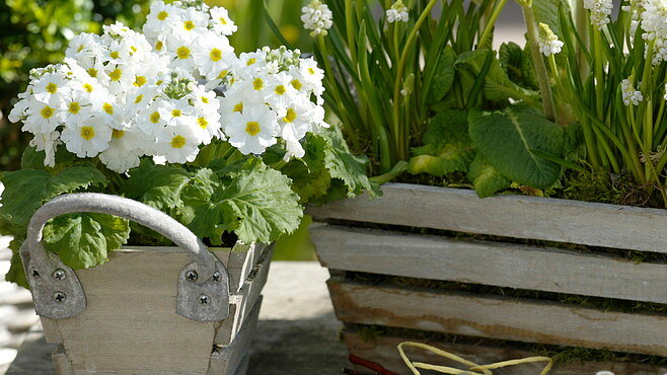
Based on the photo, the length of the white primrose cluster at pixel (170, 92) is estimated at 16.9 cm.
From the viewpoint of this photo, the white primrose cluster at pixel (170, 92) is 102.5 cm away.
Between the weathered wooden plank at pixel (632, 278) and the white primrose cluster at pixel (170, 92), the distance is 28.1 cm.
